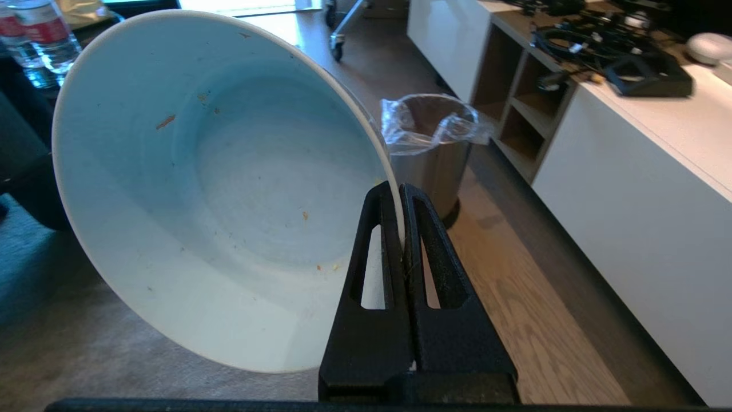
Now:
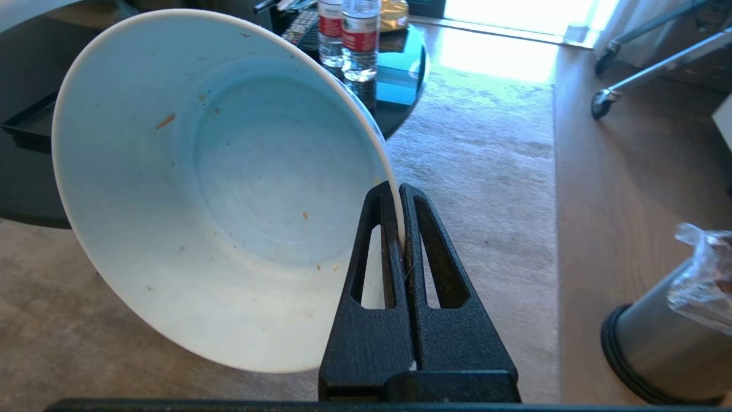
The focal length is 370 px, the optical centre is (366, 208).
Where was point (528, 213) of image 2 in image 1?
hidden
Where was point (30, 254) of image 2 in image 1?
out of view
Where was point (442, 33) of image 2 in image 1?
hidden
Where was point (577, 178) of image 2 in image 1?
hidden
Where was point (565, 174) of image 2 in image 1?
hidden
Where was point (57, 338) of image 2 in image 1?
out of view
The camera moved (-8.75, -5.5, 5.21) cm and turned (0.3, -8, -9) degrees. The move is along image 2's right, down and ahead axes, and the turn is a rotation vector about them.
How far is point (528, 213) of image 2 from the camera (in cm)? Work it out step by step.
In image 1: hidden, so can't triangulate
Depth ~ 107.4 cm
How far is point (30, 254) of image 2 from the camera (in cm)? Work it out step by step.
In image 1: out of view, so can't triangulate
Depth ~ 97.2 cm
